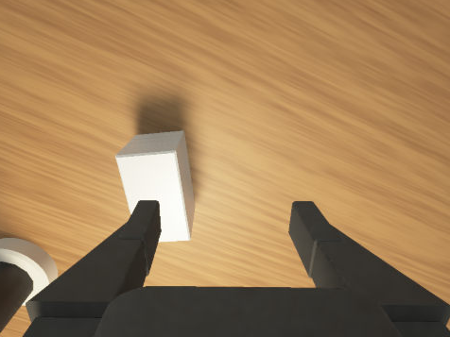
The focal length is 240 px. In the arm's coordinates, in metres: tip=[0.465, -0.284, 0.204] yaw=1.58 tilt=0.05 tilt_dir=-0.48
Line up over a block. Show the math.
Block: at (160, 179)
Going straight down, the gripper lands at: (220, 122)
Offset right in the picture: about -0.047 m
Offset up in the picture: about -0.032 m
Picture right, in the arm's axes = (cos(yaw), sin(yaw)) = (cos(1.58), sin(1.58)) = (-0.009, 1.000)
Picture up, in the arm's axes = (-sin(yaw), cos(yaw)) = (-1.000, -0.009)
Move = offset right * picture right + offset up * picture up = -0.047 * (-0.009, 1.000) + (-0.032) * (-1.000, -0.009) = (0.032, -0.047) m
New position = tip + move = (0.465, -0.284) + (0.032, -0.047) = (0.497, -0.331) m
Length of the move = sqrt(0.032^2 + (-0.047)^2) = 0.057 m
Already lined up (within 0.02 m)? 0.057 >= 0.02, so no
